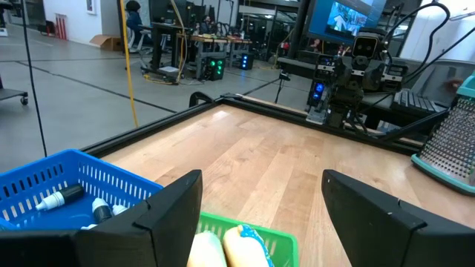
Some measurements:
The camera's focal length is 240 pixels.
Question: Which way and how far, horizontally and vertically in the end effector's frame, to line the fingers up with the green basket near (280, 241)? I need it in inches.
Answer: right: 1.2 in, down: 4.9 in

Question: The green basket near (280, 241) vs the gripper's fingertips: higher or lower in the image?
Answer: lower

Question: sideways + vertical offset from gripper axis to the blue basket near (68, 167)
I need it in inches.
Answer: left: 9.1 in, down: 3.5 in

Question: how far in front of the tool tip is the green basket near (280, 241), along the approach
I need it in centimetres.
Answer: 9.2 cm

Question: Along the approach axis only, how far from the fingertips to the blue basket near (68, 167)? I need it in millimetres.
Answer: 177 mm

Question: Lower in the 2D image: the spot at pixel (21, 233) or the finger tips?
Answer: the spot at pixel (21, 233)

